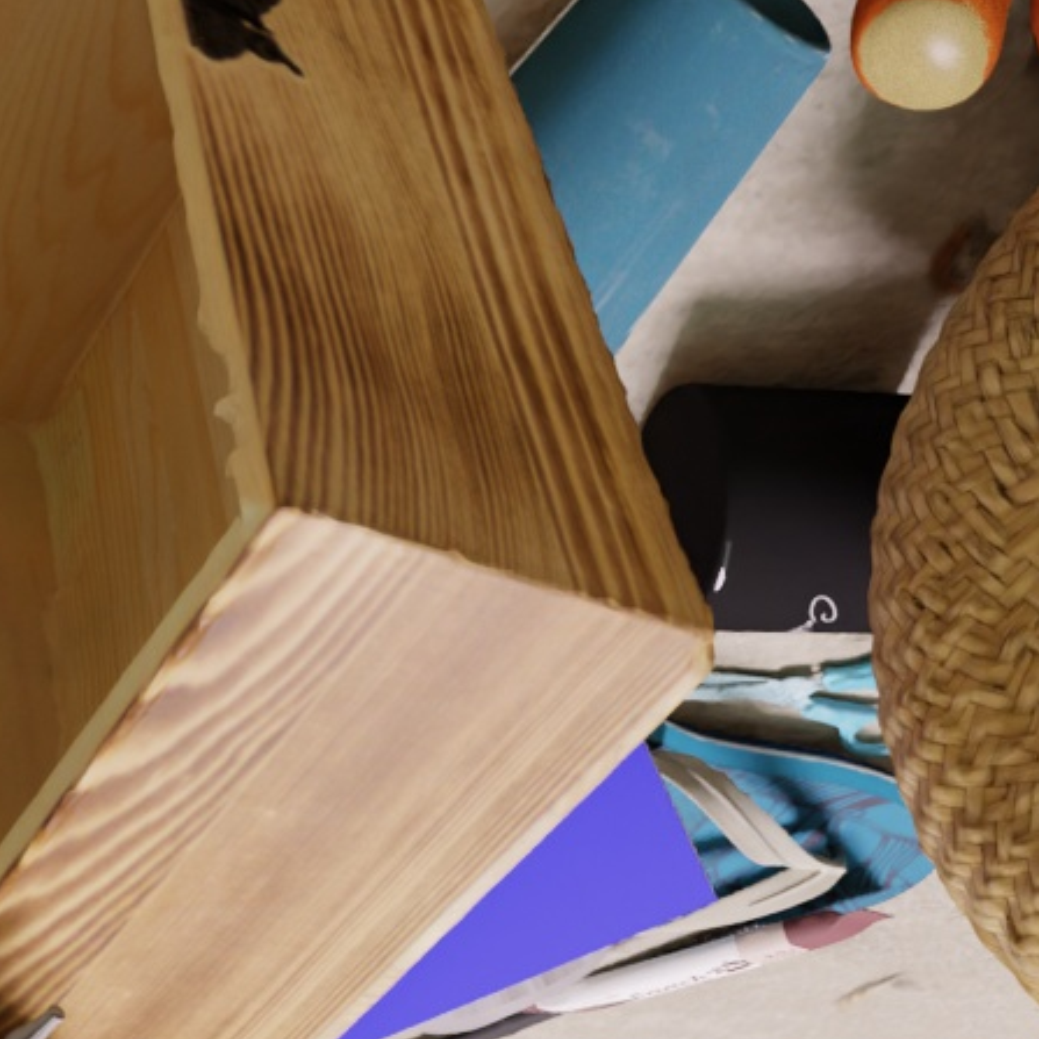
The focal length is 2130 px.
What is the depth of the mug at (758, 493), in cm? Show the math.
Edges: (640, 432), (893, 432)
Physical span ≈ 8.4 cm
Span in pixels = 893 − 640 = 253 px
Depth = focal length × physical span / span in pixels = 2130 × 8.4 / 253 = 70.7 cm
